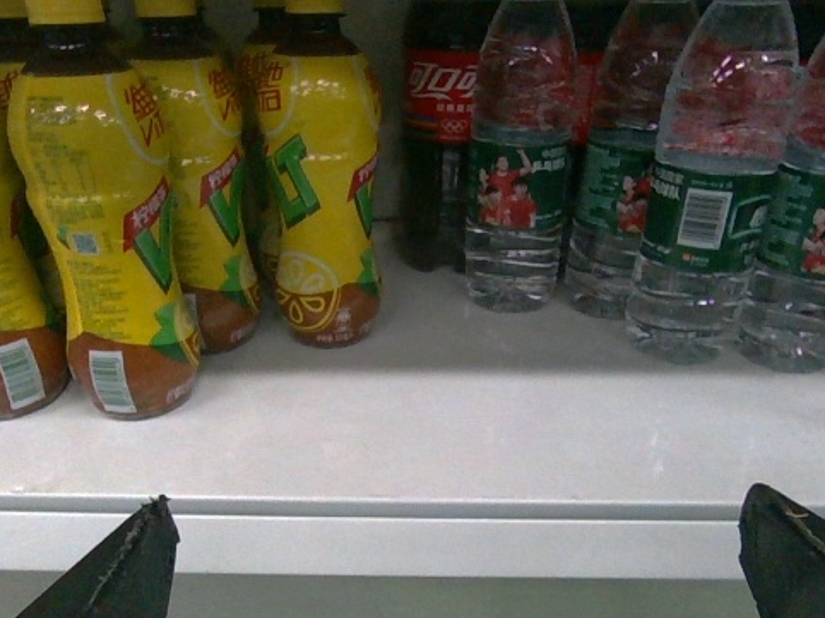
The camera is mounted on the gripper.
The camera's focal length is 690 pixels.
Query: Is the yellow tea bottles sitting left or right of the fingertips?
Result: left
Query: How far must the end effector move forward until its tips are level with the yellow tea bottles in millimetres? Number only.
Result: 225
